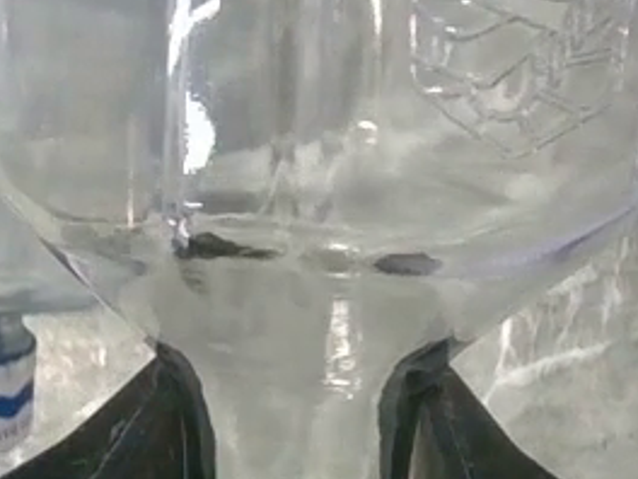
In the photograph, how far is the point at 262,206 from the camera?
0.402 feet

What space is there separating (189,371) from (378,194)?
3.2cm

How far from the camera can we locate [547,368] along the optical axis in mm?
274

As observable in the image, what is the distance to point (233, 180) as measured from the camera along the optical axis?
0.123 meters

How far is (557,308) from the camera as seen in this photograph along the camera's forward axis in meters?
0.270

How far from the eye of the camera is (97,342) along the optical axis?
29.3cm

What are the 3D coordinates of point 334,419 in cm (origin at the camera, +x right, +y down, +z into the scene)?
(0.2, 2.2, 12.7)

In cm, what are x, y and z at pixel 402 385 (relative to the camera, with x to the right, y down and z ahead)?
(1.0, 1.8, 12.8)

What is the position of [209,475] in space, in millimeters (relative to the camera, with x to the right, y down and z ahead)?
(-13, 29, 128)

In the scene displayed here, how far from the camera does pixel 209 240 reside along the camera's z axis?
0.405ft

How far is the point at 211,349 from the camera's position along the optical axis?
0.127 metres

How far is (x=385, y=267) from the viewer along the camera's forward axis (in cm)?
12.4

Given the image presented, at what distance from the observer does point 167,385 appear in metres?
0.128
